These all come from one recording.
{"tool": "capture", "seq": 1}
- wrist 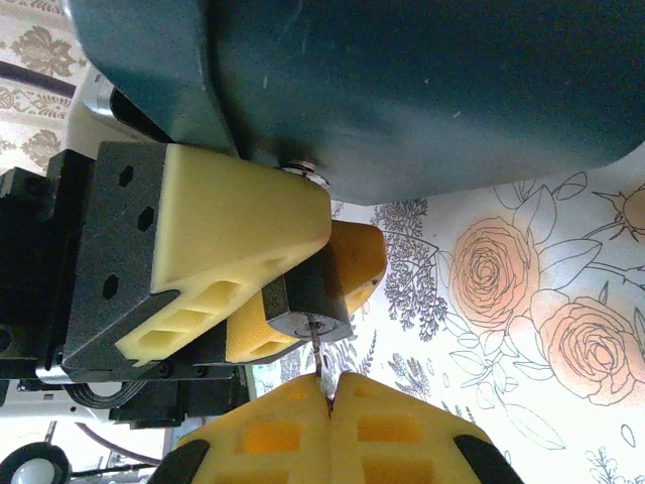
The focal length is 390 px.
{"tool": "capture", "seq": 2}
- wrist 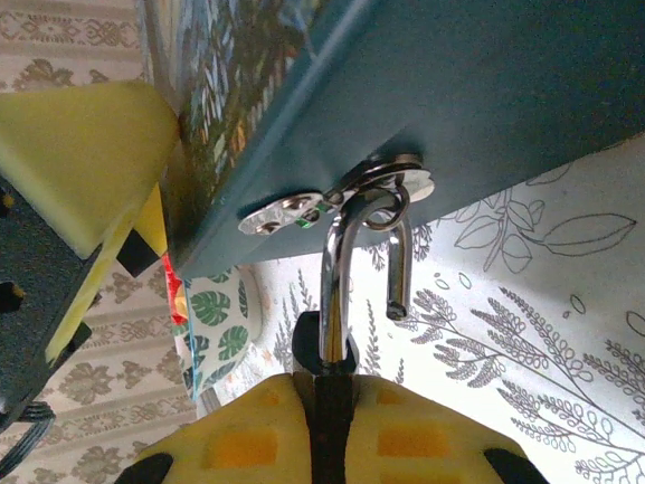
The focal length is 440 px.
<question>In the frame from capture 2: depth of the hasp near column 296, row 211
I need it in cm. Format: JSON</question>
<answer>{"answer_cm": 8.0}</answer>
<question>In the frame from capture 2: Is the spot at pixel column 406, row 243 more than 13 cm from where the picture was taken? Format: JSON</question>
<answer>{"answer": false}</answer>
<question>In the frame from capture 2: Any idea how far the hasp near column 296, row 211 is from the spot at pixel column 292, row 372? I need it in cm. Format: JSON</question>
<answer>{"answer_cm": 3.1}</answer>
